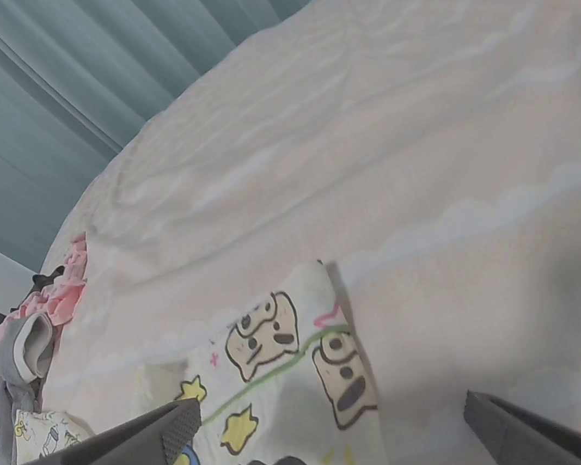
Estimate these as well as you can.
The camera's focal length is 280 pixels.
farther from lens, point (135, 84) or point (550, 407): point (135, 84)
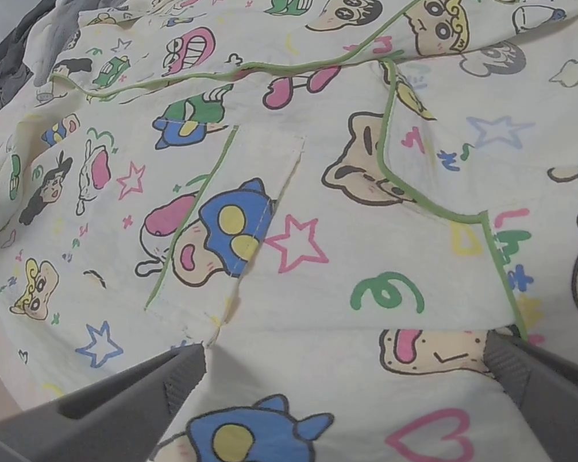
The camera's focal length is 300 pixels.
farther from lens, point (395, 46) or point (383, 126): point (395, 46)
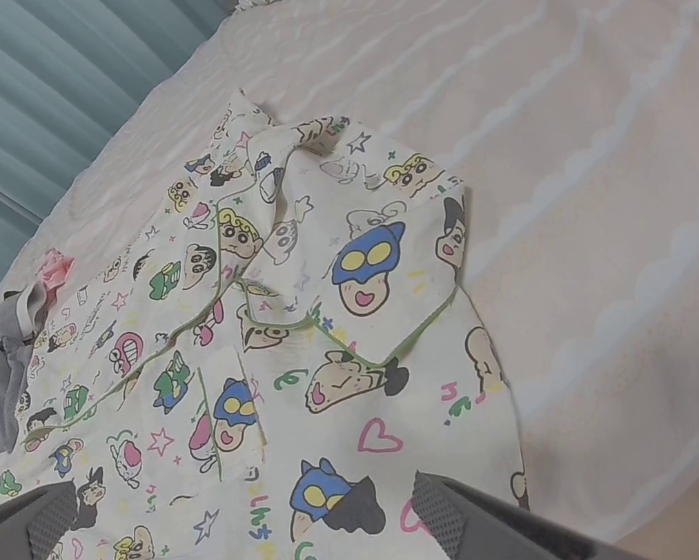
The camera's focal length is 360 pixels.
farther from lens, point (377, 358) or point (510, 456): point (377, 358)
